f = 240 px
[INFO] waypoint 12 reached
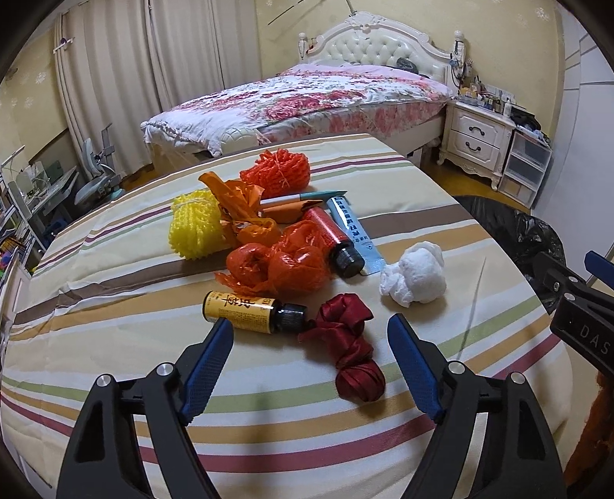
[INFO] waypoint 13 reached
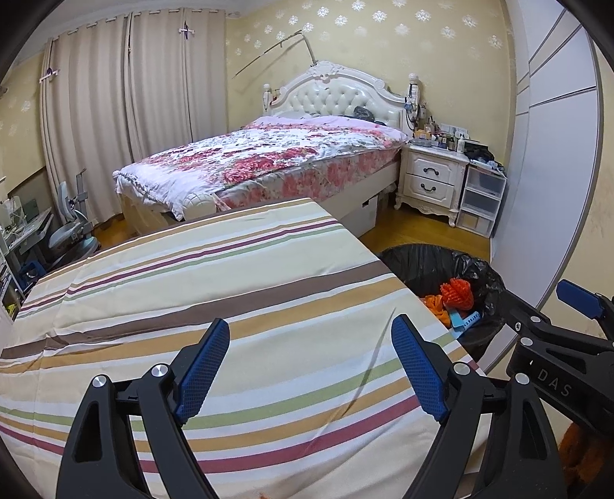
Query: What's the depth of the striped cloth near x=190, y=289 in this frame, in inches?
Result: Estimated at 11.2 in.
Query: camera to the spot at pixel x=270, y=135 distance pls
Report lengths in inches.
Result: About 60.8 in.
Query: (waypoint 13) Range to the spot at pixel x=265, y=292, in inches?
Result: 10.8 in or so.
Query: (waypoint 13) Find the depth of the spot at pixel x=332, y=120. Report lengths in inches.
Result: Around 73.2 in.
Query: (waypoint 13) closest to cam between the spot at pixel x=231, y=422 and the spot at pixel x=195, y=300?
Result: It looks like the spot at pixel x=231, y=422 is nearer.
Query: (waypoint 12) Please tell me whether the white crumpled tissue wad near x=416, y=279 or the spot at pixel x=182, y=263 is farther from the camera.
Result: The farther one is the spot at pixel x=182, y=263.
